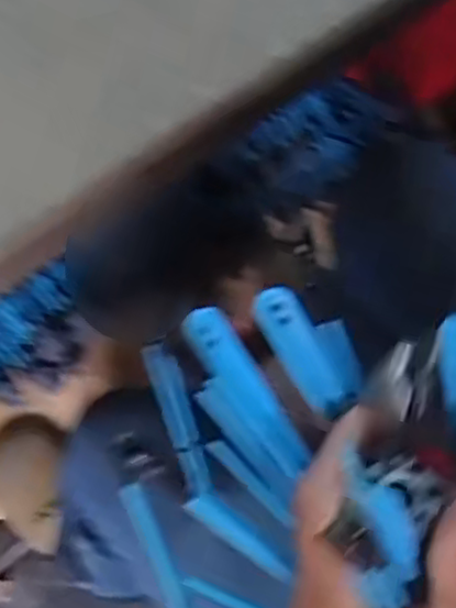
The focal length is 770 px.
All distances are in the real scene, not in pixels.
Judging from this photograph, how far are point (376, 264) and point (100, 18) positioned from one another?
1.073ft

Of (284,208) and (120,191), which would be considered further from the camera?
(284,208)

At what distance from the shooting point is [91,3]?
0.336 meters

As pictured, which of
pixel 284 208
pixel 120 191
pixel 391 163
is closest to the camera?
pixel 120 191

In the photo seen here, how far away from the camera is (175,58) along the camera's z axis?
329 mm

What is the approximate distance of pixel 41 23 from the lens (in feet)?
1.096

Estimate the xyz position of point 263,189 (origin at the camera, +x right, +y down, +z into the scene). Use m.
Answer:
(0.040, -0.129, 0.860)

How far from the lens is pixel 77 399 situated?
84.6cm

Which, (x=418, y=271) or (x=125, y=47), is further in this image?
(x=418, y=271)

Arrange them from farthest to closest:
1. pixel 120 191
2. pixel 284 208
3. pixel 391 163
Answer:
pixel 284 208, pixel 391 163, pixel 120 191

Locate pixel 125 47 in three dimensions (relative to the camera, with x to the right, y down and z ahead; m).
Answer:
(-0.045, -0.113, 0.329)

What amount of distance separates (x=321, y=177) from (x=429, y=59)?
6.82 inches

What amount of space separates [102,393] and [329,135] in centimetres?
38.5

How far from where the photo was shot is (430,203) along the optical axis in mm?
570

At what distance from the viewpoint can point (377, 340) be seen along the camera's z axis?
1.996ft

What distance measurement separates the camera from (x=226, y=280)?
90.3cm

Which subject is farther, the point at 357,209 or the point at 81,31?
the point at 357,209

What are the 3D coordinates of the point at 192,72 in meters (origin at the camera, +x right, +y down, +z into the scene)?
(-0.015, -0.102, 0.329)

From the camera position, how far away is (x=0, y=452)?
85.8 cm

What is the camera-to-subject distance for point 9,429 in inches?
33.71

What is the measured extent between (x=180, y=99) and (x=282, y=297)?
133 mm

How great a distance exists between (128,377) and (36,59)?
21.99 inches
